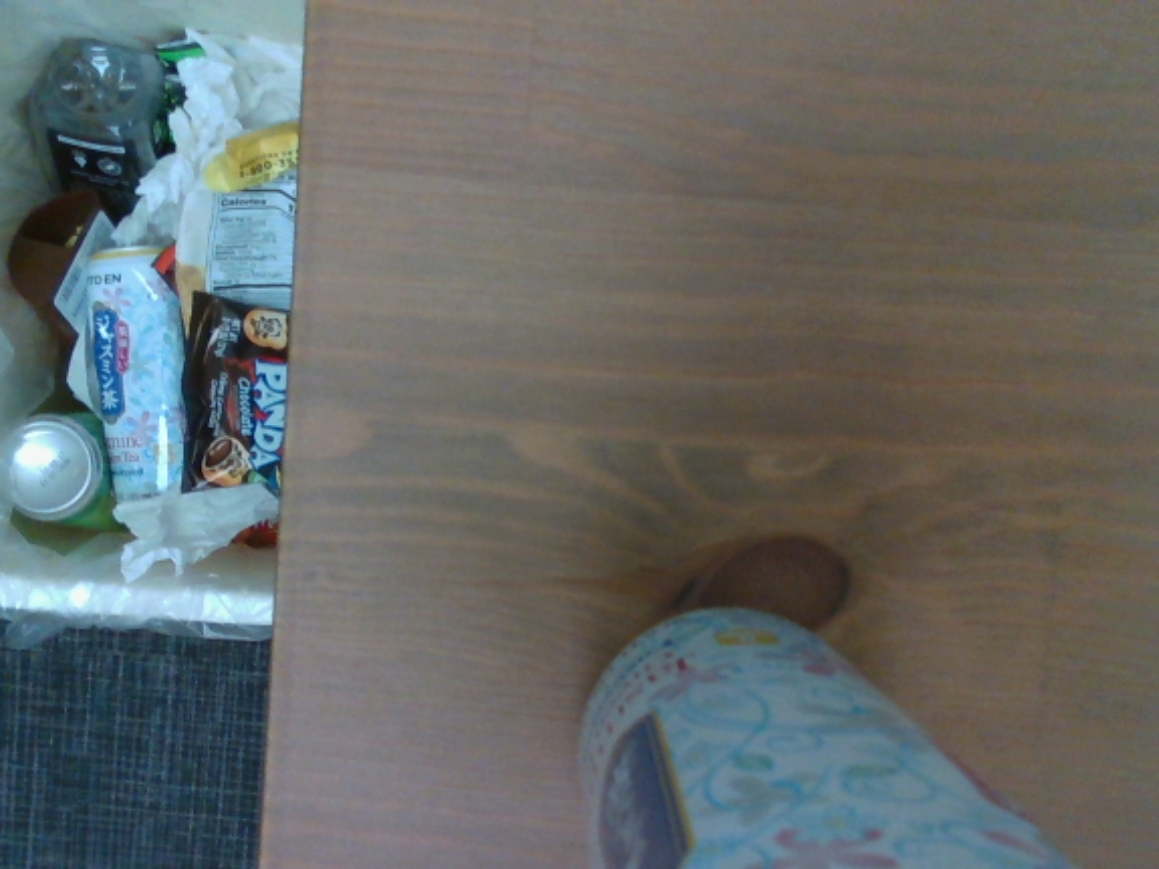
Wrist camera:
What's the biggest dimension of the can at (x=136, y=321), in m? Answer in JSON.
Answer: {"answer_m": 0.136}
